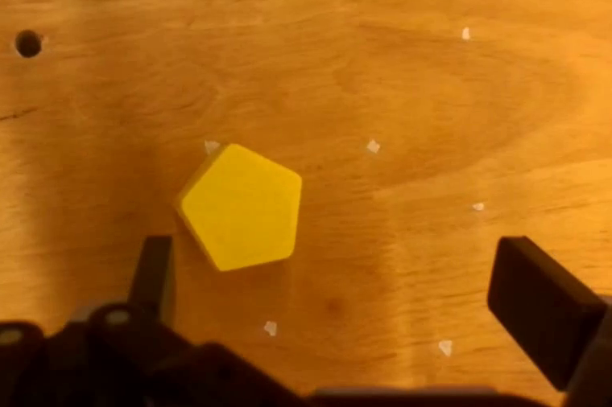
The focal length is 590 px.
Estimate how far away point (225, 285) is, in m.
0.236
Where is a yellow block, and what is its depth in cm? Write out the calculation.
Position in the image: (243, 210)
Edge pixels: (186, 185), (295, 240)
Size in the image = sqrt((295 - 186)**2 + (240 - 185)**2) = 122 px
Real size ~ 4.4 cm
Depth = focal length * real size / size in the image = 590 * 4.4 / 122 = 21.3 cm
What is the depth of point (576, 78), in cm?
25.3
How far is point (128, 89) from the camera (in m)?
0.228
